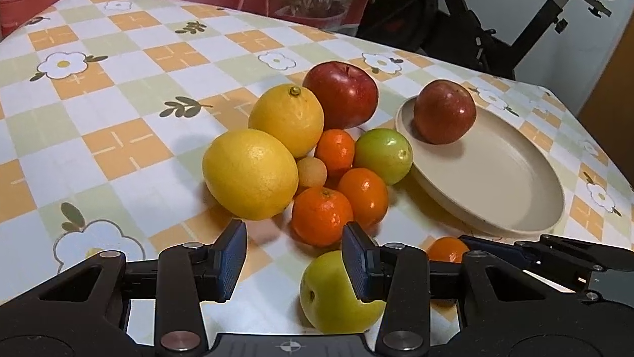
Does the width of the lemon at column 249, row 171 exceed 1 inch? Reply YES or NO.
YES

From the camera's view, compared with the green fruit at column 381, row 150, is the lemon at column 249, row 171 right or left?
left

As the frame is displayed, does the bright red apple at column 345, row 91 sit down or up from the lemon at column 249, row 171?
up

